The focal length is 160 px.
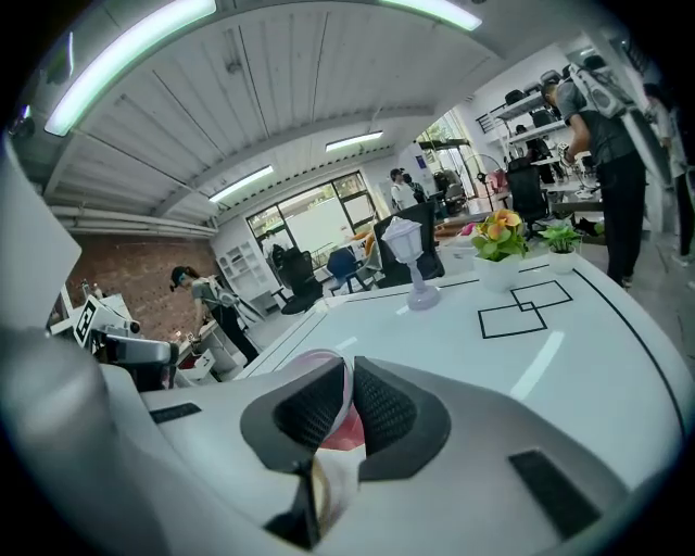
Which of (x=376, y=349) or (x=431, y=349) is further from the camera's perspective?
(x=376, y=349)

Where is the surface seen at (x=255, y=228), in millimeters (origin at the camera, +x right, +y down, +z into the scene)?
(-2337, -1261, 3774)

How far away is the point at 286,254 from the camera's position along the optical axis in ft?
7.31

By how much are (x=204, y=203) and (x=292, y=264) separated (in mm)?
2540

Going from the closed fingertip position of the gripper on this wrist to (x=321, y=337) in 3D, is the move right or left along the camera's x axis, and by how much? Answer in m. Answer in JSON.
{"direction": "left", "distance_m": 0.058}

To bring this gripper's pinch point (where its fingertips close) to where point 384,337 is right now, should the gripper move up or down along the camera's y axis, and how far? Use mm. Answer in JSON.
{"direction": "down", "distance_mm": 60}

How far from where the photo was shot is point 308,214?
3.96 metres

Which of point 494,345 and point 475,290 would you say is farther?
point 475,290

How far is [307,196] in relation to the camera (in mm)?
3888

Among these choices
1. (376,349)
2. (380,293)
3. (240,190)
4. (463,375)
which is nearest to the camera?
(463,375)

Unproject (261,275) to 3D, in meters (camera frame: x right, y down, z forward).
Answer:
(-2.117, -0.070, 3.754)

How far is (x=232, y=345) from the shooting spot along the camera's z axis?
7.414 ft

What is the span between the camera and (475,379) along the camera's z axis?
147 millimetres

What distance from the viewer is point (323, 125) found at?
205.9cm

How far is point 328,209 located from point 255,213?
186.9 centimetres

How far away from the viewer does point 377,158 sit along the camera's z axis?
3953mm

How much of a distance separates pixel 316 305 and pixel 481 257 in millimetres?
546

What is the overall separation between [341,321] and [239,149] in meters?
2.94

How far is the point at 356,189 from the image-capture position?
4111 mm

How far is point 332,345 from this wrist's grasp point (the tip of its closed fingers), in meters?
0.26

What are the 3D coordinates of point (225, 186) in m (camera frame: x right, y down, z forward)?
(-2.323, -1.748, 2.457)

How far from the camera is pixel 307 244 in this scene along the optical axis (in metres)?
4.06

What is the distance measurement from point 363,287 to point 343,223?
305.6cm

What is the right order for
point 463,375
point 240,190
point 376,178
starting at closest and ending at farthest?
point 463,375 → point 240,190 → point 376,178

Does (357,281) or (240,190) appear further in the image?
(240,190)

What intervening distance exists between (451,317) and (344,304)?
33.1 cm

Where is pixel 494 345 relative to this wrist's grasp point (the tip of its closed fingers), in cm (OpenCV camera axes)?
(20.5, 3.8, 6.1)
